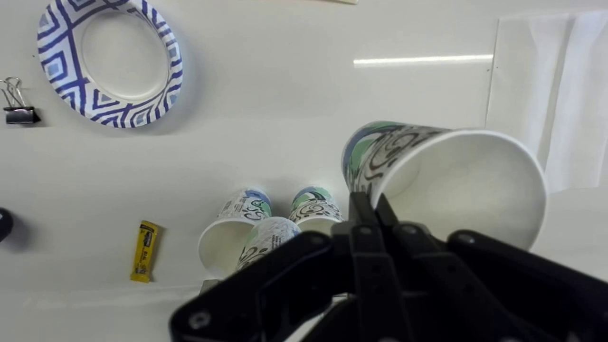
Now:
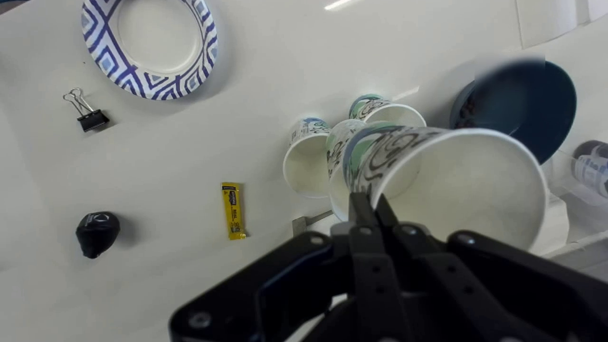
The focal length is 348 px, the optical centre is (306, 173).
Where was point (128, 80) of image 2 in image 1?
[72, 92]
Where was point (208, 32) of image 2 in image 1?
[173, 78]
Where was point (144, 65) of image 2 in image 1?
[97, 82]
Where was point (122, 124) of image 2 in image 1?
[54, 128]
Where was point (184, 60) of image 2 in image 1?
[142, 92]
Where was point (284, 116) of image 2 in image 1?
[229, 179]
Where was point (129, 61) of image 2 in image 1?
[83, 73]
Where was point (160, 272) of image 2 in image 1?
[42, 288]
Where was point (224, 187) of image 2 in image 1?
[142, 226]
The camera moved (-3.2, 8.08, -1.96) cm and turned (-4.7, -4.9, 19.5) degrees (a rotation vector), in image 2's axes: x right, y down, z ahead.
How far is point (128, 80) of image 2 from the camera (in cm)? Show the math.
Match in image 1: (72, 92)
Lens distortion: small
Corrected for the turn = (72, 92) rotated by (4.7, 4.9, -19.5) degrees = (93, 142)
Disparity in y = 142 - 80 = 62 px
Pixels from centre = 142 - 173 = -31 px
Depth = (focal length * move down - pixels from centre * move ahead) / disparity = (348 * 8.08 - (-31) * (-1.96)) / 62 = (2811.84 - 60.76) / 62 = 2751.08 / 62 = 44.4 cm
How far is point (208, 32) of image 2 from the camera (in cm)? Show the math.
Match in image 1: (173, 78)
Lens distortion: small
Corrected for the turn = (173, 78) rotated by (4.7, 4.9, -19.5) degrees = (175, 96)
Disparity in y = 96 - 32 = 64 px
Pixels from centre = 96 - 173 = -77 px
Depth = (focal length * move down - pixels from centre * move ahead) / disparity = (348 * 8.08 - (-77) * (-1.96)) / 64 = (2811.84 - 150.92) / 64 = 2660.92 / 64 = 41.6 cm
